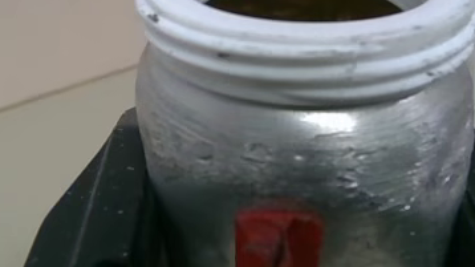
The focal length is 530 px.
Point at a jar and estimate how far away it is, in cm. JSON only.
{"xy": [301, 158], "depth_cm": 5.5}
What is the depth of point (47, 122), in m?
0.201
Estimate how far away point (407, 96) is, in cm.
5.6
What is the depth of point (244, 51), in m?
0.054
